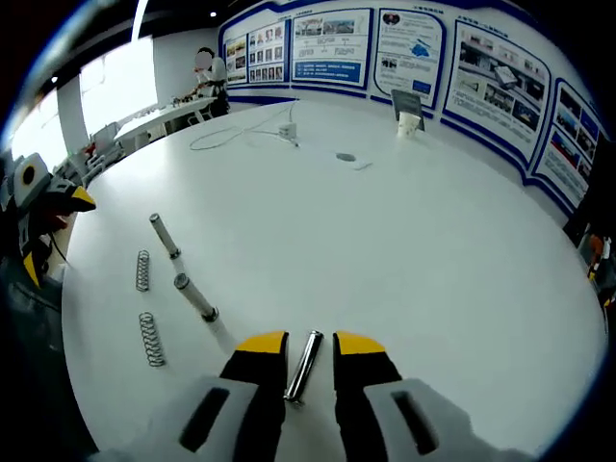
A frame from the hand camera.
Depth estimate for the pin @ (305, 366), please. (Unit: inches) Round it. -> Close to 5 in.
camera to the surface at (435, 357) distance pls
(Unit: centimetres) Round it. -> Roughly 13 cm from the viewpoint.
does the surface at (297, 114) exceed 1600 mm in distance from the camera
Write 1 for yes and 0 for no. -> 0
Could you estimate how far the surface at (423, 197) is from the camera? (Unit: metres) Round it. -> Its depth is about 0.29 m.
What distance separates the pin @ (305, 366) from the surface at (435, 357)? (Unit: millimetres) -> My estimate is 112 mm.
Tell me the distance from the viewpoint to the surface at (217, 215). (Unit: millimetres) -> That's 245 mm.
